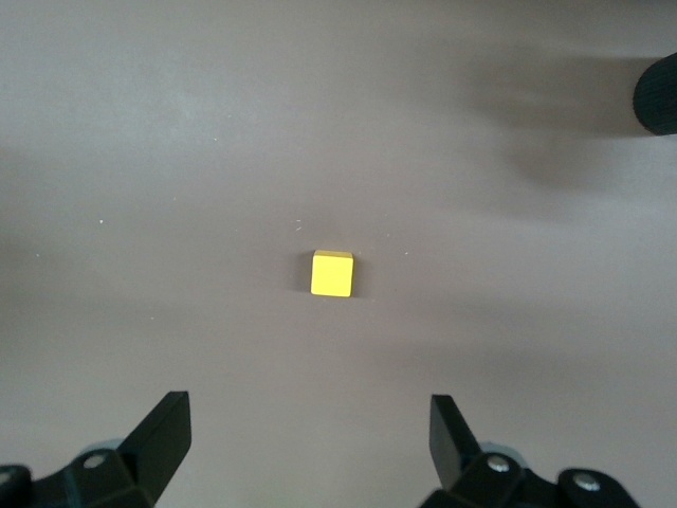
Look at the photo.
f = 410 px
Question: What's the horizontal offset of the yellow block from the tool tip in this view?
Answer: 3 millimeters right

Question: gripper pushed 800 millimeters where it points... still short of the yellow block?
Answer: no

